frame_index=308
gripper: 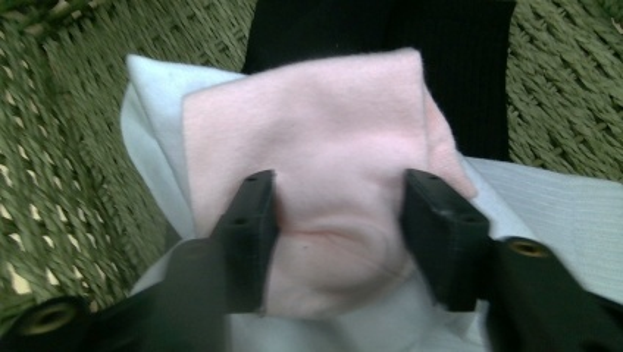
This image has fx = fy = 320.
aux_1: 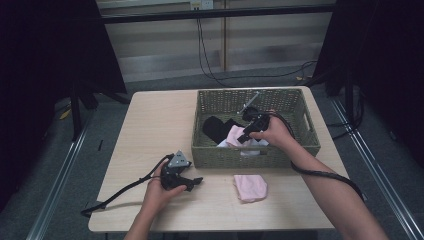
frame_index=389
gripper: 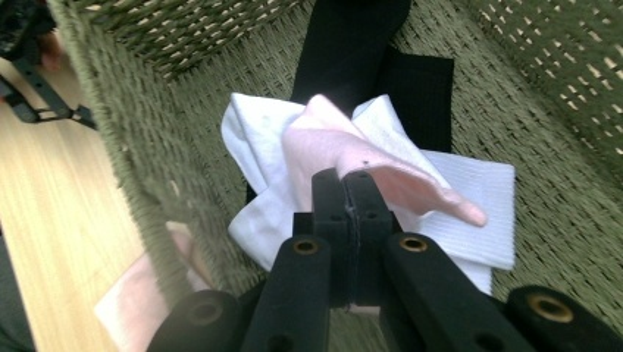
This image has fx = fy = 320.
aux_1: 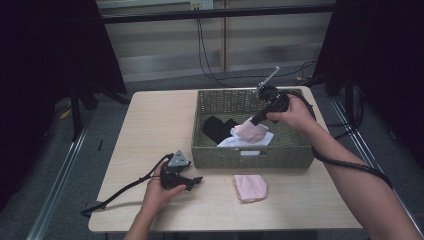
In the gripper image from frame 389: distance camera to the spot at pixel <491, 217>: 20 centimetres.
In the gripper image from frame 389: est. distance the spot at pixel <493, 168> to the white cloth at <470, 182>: 2 centimetres.
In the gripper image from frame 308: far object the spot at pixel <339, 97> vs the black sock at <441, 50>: The black sock at <441, 50>.
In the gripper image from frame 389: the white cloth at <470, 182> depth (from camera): 21 centimetres.
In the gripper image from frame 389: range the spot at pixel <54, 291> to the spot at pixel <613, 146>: 43 centimetres.
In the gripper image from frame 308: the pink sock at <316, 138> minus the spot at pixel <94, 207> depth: -4 centimetres.
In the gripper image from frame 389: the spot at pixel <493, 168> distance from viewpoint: 21 centimetres.
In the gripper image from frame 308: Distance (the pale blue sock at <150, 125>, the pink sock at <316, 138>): 7 centimetres.
